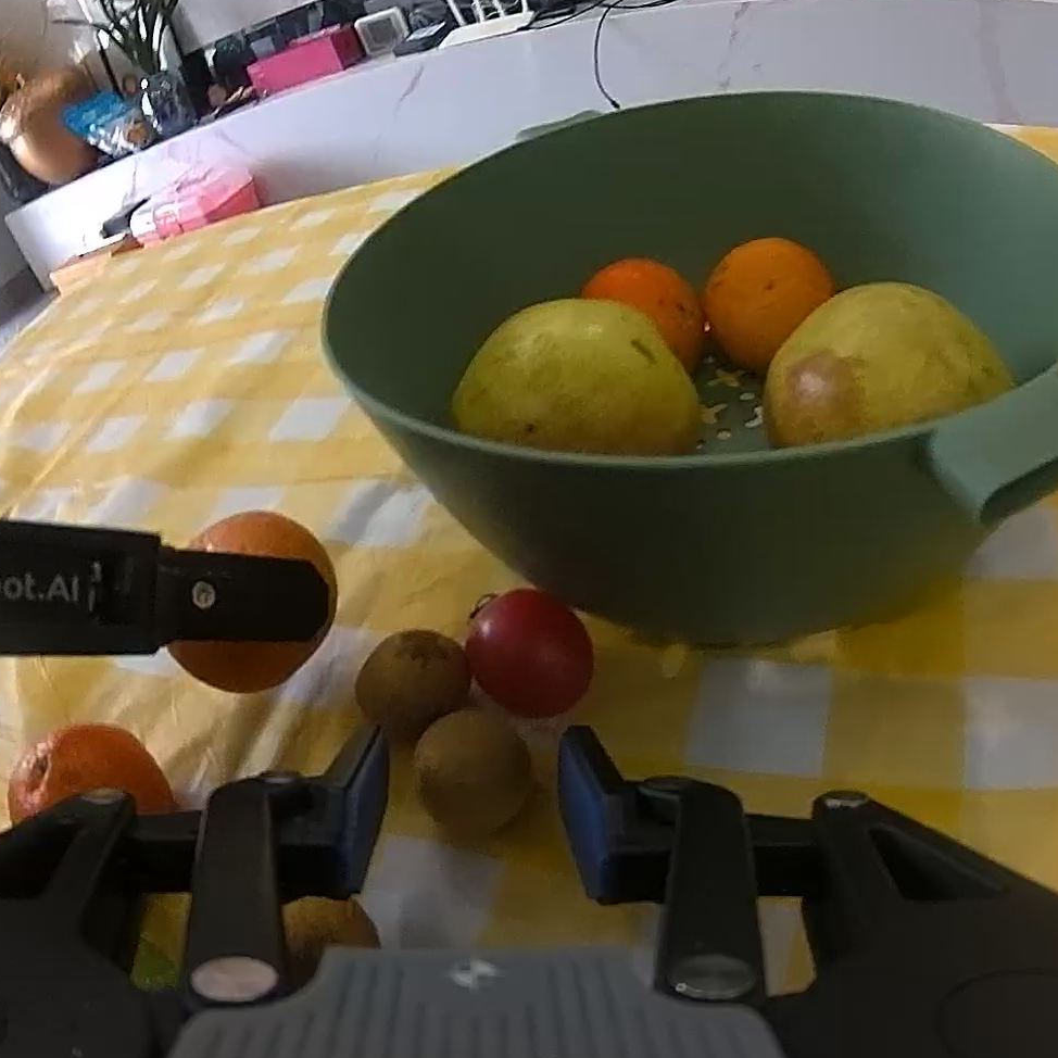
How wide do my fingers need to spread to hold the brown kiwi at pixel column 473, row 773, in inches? 1.0 in
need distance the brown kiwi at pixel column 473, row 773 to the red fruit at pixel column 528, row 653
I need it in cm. 3.3 cm
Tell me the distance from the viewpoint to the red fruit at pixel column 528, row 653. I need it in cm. 18.0 cm
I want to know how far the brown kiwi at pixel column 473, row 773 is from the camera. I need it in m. 0.159 m
